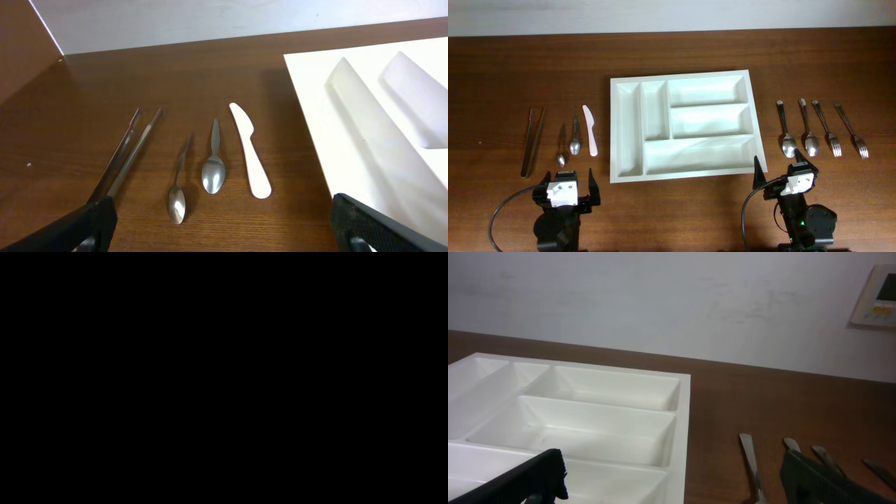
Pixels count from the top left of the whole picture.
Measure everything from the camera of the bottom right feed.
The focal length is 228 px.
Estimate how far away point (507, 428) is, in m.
0.320
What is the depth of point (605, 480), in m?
0.246
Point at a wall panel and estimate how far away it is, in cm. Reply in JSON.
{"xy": [876, 295], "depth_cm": 48.7}
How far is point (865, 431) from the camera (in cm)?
40.1
